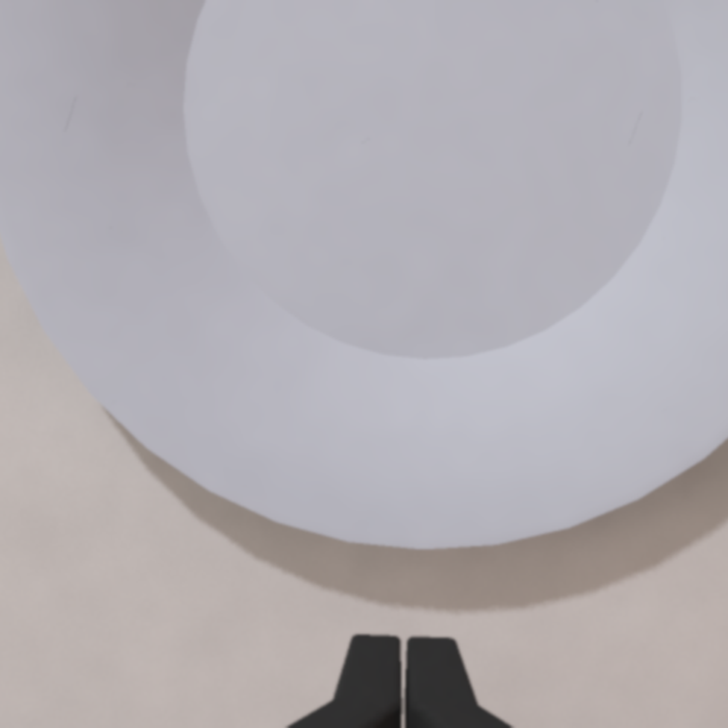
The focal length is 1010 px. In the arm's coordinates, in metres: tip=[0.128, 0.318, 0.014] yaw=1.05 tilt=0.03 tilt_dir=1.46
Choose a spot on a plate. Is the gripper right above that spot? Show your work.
Plate: at (434, 235)
Spot straight below the gripper: (389, 506)
Gap right in the picture ≈ 0.009 m
Gap up in the picture ≈ 0.063 m
Picture right, in the arm's axes = (cos(yaw), sin(yaw)) = (cos(1.05), sin(1.05)) = (0.498, 0.867)
Picture up, in the arm's axes = (-sin(yaw), cos(yaw)) = (-0.867, 0.498)
Move = gap right · picture right + gap up · picture up = 0.009 · (0.498, 0.867) + 0.063 · (-0.867, 0.498) = (-0.050, 0.039) m
New position = tip + move = (0.128, 0.318) + (-0.050, 0.039) = (0.078, 0.357) m
Length of the move = √((-0.050)² + 0.039²) = 0.063 m
Lined up (within 0.02 m)? 0.063 ≥ 0.02, so no
